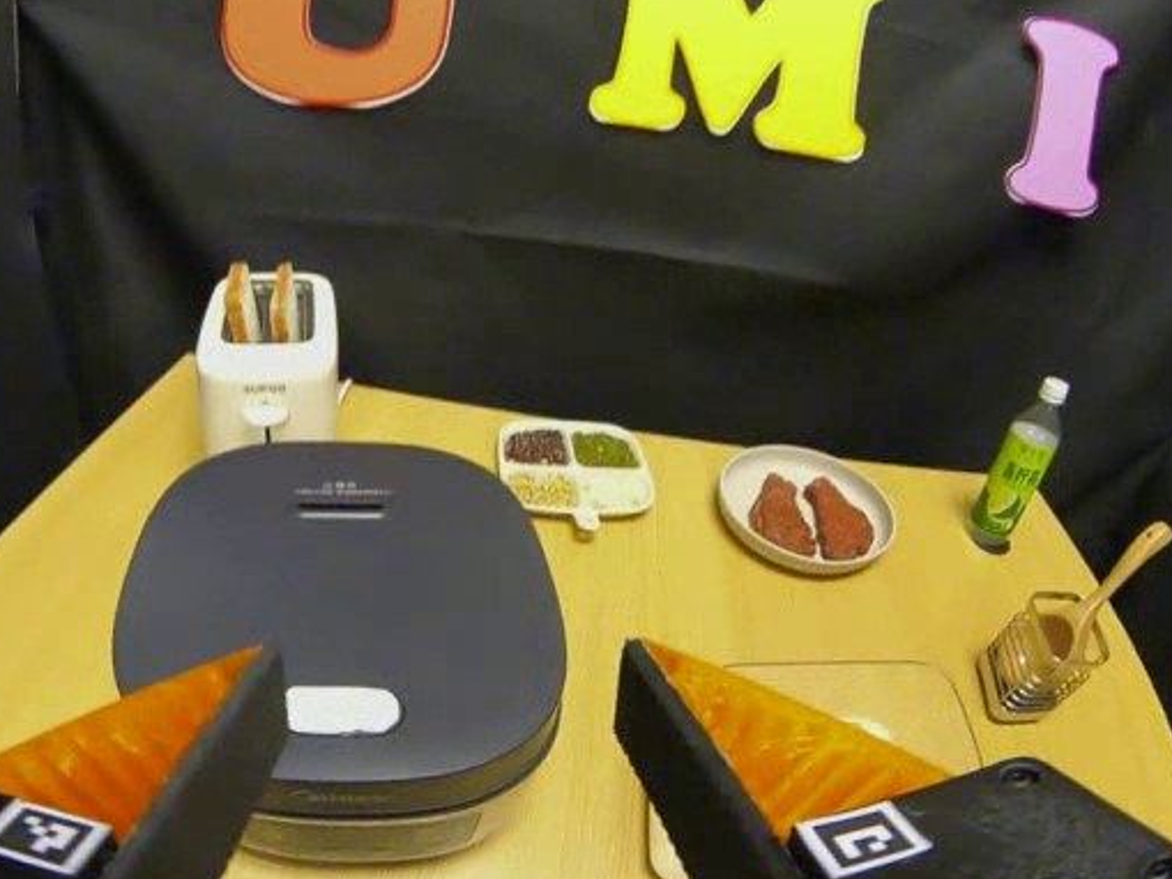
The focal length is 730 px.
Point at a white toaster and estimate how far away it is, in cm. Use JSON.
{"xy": [263, 378], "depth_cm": 57.1}
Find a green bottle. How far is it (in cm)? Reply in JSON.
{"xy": [1030, 436], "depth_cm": 56.5}
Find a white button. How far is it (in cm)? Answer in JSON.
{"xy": [335, 712], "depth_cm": 26.1}
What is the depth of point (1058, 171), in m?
0.687
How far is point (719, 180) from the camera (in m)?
0.804
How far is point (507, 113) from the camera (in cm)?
80.4
